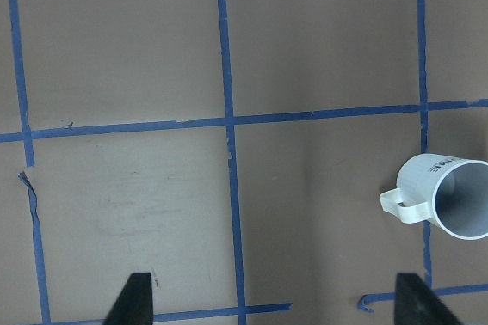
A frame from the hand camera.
Prompt: For the next grasp on the cup, shift left or shift right?
Response: right

Prompt: Looking down the gripper's axis, how far ahead of the tips is the cup? Give it in mm. Number only.
Response: 307

